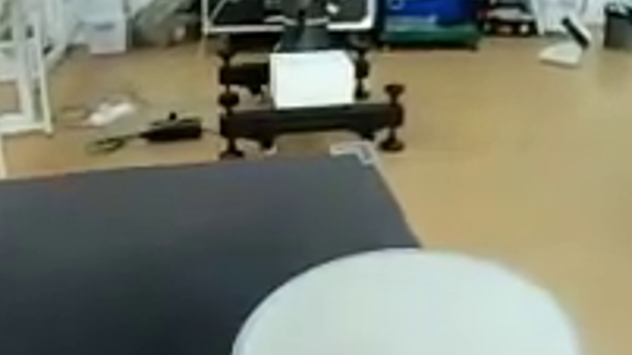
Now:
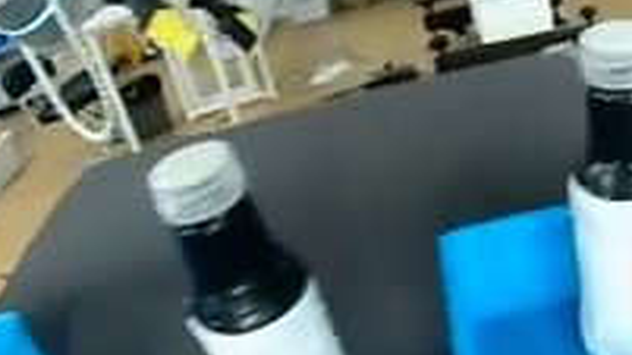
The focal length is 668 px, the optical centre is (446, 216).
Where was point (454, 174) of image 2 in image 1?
[155, 342]
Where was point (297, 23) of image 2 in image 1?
[91, 53]
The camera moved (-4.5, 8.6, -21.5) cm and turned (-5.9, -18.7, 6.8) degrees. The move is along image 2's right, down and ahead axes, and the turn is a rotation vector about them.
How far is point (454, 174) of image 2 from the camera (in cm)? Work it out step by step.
Match in image 1: (155, 342)
Lens distortion: too large to triangulate
Estimated depth ≈ 61.3 cm
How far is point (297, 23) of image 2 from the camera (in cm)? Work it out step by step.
Match in image 1: (91, 53)
Lens distortion: too large to triangulate
Estimated depth ≈ 396.6 cm
